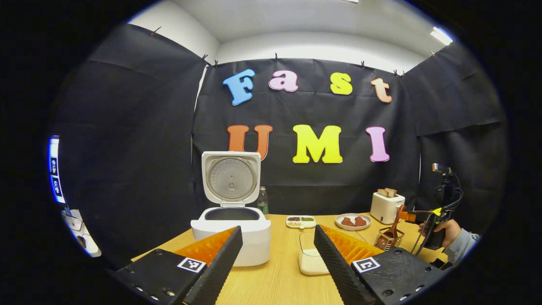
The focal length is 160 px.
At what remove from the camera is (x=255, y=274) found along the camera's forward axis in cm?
30.9

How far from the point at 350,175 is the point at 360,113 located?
19.77 inches

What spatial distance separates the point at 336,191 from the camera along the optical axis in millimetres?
924

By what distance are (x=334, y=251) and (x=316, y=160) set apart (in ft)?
3.021

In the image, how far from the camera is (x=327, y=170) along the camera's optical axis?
0.950 metres

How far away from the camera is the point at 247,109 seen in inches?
42.51

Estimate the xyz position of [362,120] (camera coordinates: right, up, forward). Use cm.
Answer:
(63.0, 26.9, 91.5)

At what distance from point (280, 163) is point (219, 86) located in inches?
34.84

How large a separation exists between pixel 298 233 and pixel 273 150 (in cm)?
60.7

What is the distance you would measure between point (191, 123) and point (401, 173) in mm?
1575

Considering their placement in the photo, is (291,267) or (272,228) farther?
(272,228)

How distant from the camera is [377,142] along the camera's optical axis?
2.872 ft

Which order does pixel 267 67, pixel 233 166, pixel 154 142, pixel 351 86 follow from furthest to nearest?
1. pixel 267 67
2. pixel 351 86
3. pixel 154 142
4. pixel 233 166

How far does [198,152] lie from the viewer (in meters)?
1.042

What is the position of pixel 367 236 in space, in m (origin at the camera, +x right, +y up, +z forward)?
(0.423, -0.420, 0.481)

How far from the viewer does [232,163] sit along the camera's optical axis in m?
0.594

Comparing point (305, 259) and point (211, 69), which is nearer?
point (305, 259)

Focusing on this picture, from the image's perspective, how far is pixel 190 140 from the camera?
1.019 m

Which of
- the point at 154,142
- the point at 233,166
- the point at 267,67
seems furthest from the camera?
the point at 267,67

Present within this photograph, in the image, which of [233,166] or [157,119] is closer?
[233,166]

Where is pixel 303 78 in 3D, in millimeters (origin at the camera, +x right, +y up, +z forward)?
(234, 649, 1029)

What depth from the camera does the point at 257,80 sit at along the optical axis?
108.5cm

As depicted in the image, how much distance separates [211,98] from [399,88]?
1547 mm
